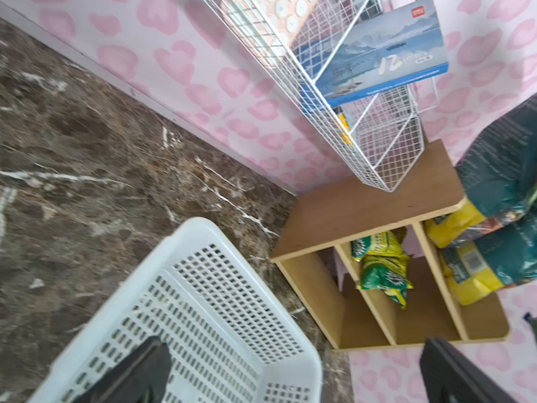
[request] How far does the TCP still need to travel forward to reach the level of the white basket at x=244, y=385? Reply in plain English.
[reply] Estimated 20.2 centimeters.
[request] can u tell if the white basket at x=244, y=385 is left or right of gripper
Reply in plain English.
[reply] Left, no doubt.
